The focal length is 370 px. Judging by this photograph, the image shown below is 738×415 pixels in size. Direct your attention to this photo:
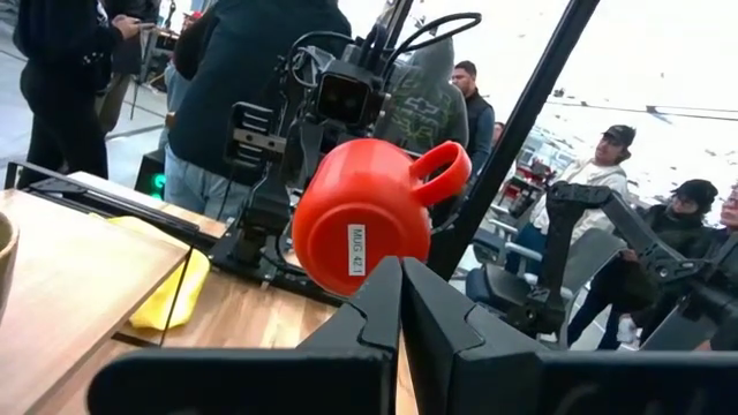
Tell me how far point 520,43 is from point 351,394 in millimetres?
3994

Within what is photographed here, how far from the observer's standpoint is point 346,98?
0.330 m

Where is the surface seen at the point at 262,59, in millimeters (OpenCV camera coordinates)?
(-301, -417, 1025)

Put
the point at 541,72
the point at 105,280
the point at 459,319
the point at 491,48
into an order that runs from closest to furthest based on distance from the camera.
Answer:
the point at 459,319, the point at 105,280, the point at 541,72, the point at 491,48

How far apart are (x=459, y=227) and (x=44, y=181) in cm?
78.8

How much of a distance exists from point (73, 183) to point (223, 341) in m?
0.474

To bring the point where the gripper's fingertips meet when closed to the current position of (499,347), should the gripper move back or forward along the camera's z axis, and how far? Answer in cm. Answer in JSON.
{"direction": "back", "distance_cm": 5.1}

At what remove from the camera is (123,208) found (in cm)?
72.6

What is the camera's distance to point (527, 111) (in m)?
0.645

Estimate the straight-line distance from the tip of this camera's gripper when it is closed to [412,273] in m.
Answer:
0.020

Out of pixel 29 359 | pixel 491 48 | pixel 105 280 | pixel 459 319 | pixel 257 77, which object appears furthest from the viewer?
pixel 491 48

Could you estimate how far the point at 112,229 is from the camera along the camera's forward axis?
426mm

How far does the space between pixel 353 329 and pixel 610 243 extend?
2.129 m

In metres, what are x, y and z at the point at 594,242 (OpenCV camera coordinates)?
(1.132, 0.163, 1.881)

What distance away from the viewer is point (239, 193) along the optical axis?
1.115m

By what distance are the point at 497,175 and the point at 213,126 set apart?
798 millimetres

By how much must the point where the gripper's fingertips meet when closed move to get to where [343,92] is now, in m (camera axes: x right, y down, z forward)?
(-0.035, -0.123, 0.219)

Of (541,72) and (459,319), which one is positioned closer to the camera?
(459,319)

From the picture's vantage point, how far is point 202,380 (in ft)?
0.111

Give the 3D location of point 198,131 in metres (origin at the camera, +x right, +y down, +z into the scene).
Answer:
(-0.497, -0.226, 1.070)

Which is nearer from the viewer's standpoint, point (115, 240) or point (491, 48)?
point (115, 240)

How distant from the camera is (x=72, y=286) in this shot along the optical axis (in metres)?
0.327

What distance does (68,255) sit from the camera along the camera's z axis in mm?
362

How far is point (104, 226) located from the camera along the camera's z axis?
424 mm

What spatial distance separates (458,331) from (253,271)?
0.701 m

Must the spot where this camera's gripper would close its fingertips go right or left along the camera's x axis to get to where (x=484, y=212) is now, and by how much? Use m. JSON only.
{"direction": "right", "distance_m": 0.205}

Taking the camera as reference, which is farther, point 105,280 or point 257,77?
point 257,77
